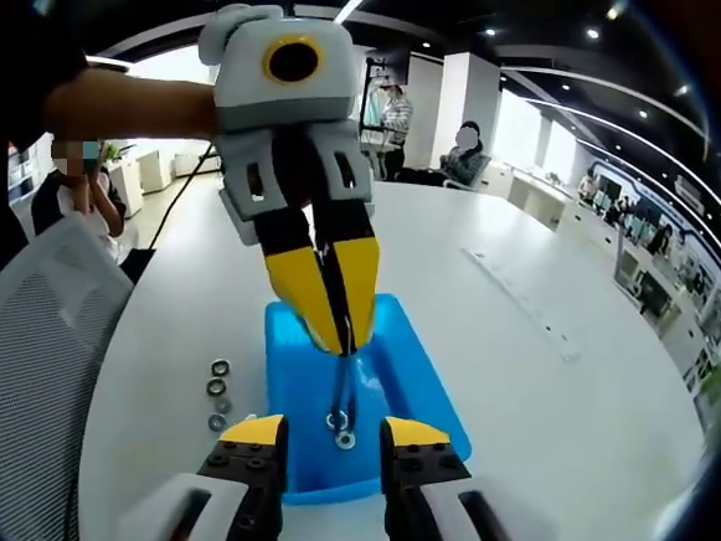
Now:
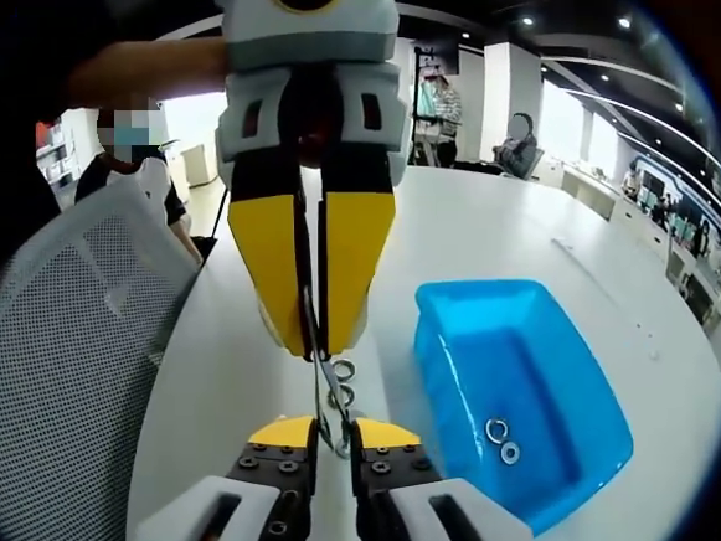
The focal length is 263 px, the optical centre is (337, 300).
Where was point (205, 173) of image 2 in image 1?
[159, 180]
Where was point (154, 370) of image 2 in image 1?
[97, 372]
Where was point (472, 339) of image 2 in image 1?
hidden
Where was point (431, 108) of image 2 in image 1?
[377, 118]
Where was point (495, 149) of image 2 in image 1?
[442, 157]
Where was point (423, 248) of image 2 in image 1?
hidden
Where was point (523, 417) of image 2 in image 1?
[366, 414]
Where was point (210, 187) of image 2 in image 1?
[161, 195]
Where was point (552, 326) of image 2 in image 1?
[401, 335]
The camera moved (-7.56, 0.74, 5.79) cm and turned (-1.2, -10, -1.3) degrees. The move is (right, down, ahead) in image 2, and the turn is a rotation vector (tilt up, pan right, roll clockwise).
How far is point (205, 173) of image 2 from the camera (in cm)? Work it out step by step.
Same point in image 1: (159, 180)
Lens distortion: too large to triangulate
Depth ≈ 329.5 cm
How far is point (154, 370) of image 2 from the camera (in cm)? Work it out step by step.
Same point in image 1: (97, 372)
Lens distortion: too large to triangulate
Depth ≈ 20.3 cm
